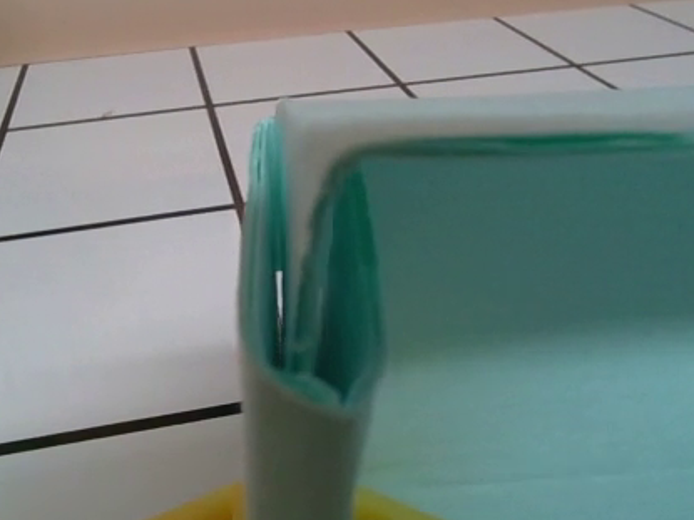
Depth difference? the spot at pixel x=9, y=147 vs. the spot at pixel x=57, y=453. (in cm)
~13.6 cm
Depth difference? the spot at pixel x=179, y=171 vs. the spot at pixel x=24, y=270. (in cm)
~5.8 cm
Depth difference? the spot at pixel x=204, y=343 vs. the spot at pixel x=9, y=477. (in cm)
~4.0 cm
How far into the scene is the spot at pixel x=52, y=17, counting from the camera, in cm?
~40.4 cm
